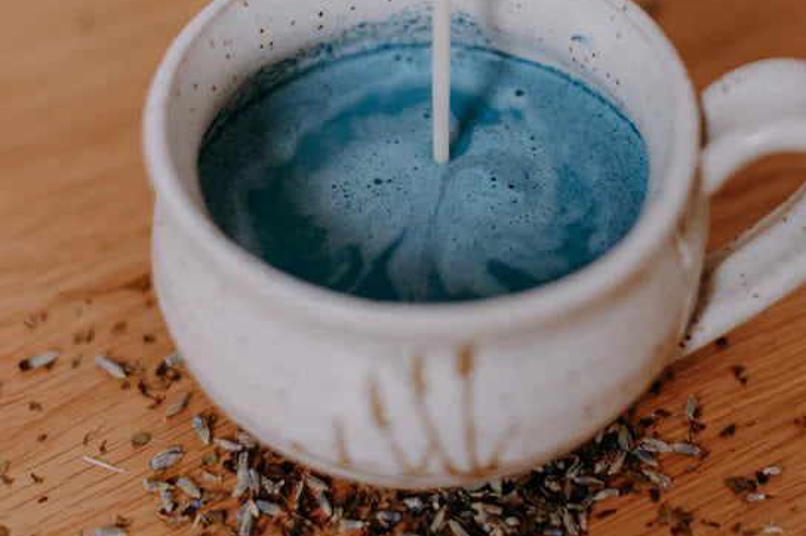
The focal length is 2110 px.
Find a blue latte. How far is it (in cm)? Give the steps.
Position in the image: (412, 209)
Endpoints: (199, 165), (643, 182)
Size in the image = √((643 - 199)² + (182 - 165)²) = 444 px
Real size ≈ 8.6 cm
Depth = focal length × real size / size in the image = 2110 × 8.6 / 444 = 40.9 cm
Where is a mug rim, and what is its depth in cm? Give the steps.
Position in the image: (427, 311)
Endpoints: (147, 169), (685, 191)
Size in the image = √((685 - 147)² + (191 - 169)²) = 538 px
Real size ≈ 8.9 cm
Depth = focal length × real size / size in the image = 2110 × 8.9 / 538 = 34.9 cm
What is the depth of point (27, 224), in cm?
44.8
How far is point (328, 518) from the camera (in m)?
0.392
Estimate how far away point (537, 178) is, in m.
0.410
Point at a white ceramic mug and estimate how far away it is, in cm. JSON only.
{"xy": [517, 339], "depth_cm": 34.4}
